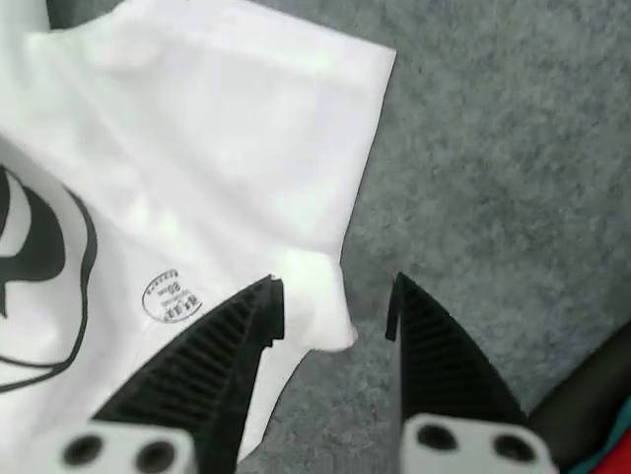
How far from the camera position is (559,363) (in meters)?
0.217

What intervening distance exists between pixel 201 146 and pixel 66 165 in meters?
0.056

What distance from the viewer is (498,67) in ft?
0.561

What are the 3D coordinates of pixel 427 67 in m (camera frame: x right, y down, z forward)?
(0.044, -0.062, 0.171)

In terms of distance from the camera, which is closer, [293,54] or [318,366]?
[293,54]

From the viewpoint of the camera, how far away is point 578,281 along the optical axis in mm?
202

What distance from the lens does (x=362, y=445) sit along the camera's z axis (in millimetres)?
235

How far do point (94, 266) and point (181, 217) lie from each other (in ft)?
0.152

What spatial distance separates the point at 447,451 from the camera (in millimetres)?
73

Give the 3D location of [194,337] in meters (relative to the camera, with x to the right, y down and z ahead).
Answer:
(-0.026, 0.024, 0.102)

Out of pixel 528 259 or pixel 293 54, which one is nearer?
pixel 293 54

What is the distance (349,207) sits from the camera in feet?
0.623

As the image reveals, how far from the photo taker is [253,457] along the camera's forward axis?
238mm

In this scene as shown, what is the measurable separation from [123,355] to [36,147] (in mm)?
100

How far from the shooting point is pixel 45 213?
0.182m

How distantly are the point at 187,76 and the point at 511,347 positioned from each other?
0.612 feet

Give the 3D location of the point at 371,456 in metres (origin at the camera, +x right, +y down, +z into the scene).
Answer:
(0.032, 0.118, 0.237)

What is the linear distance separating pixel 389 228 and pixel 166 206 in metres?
0.096

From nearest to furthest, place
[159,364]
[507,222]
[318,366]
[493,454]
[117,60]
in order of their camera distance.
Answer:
[493,454], [159,364], [117,60], [507,222], [318,366]

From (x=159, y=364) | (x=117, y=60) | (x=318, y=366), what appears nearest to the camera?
(x=159, y=364)

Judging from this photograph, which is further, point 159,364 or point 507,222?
point 507,222

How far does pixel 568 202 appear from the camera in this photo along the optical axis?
0.189m

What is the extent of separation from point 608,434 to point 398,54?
190 millimetres
